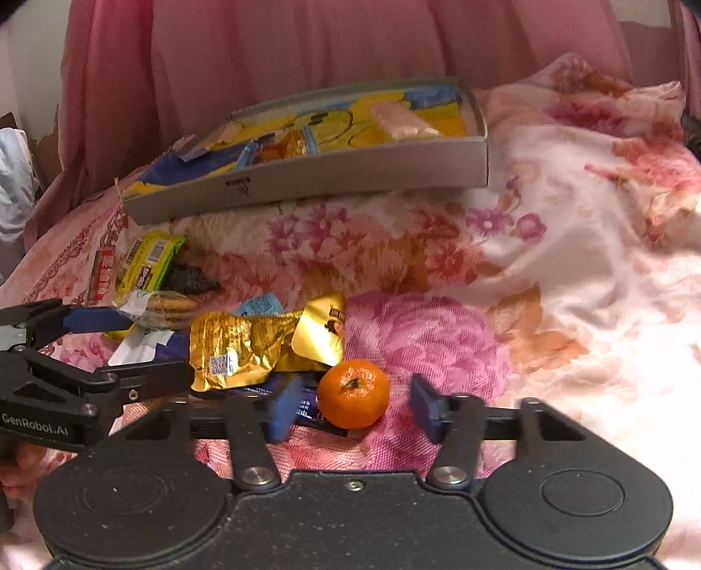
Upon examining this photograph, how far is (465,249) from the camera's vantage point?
208mm

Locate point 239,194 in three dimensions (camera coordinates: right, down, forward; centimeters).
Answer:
(-9.4, -8.8, 24.6)

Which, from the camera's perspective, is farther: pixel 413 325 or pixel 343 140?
pixel 343 140

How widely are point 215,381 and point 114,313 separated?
107 mm

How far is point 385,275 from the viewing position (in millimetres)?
227

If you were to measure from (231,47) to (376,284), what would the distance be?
2.007 ft

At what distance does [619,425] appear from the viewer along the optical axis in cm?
11.2

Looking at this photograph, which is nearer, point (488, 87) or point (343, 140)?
point (343, 140)

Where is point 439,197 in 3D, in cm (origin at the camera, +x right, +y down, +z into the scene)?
(6.4, -7.9, 23.3)

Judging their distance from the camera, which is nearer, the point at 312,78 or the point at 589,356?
the point at 589,356

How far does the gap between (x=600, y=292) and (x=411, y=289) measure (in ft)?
0.443

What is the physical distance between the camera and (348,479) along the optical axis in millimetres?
58

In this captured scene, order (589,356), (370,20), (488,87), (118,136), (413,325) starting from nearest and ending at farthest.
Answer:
(589,356) → (413,325) → (370,20) → (488,87) → (118,136)

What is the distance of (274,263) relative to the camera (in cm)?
25.4

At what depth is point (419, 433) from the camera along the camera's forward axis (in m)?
0.148

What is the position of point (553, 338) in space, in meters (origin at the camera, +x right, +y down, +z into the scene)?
(0.119, 0.021, 0.169)

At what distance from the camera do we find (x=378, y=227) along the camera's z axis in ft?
0.736

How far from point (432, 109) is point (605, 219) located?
24.4 centimetres

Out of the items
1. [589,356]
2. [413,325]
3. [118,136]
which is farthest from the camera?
[118,136]

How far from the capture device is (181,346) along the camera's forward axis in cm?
19.1

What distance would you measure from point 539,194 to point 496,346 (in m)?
0.118

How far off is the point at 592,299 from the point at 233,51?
0.713 m

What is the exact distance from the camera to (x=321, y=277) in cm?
24.7
